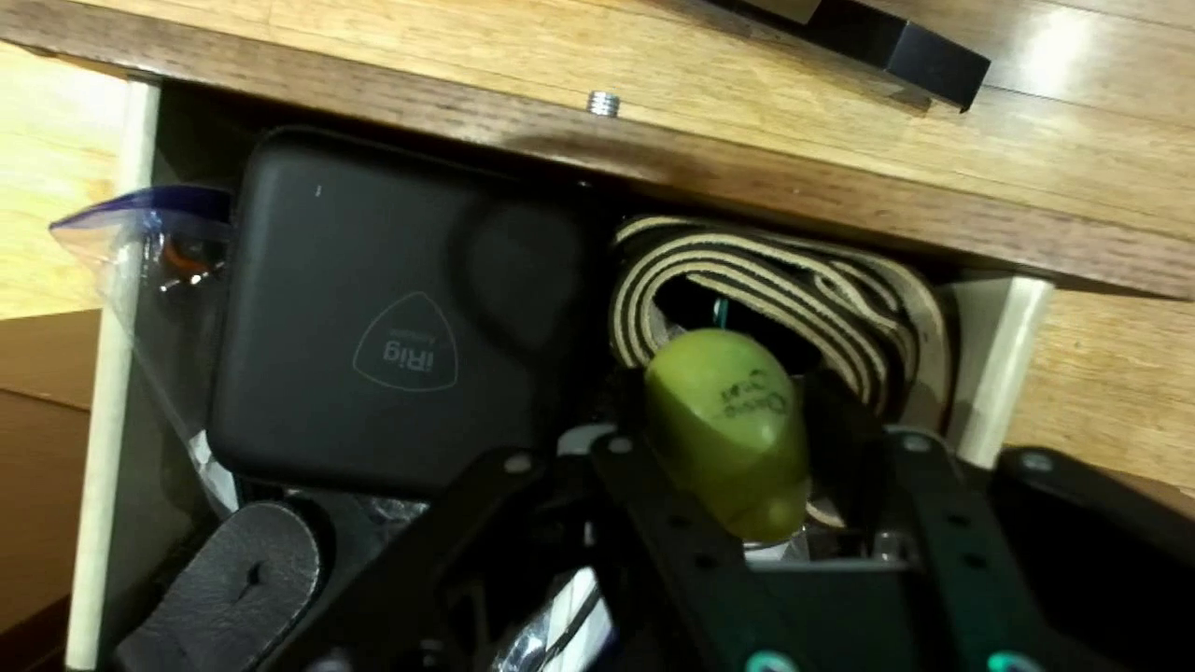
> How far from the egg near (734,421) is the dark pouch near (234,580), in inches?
Approx. 8.3 in
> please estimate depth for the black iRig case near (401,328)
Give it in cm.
Approx. 22.1 cm
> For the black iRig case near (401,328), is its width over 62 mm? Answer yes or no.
Yes
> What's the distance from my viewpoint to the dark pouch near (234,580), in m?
Approx. 0.257 m
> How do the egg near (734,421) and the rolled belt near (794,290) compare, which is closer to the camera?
The egg
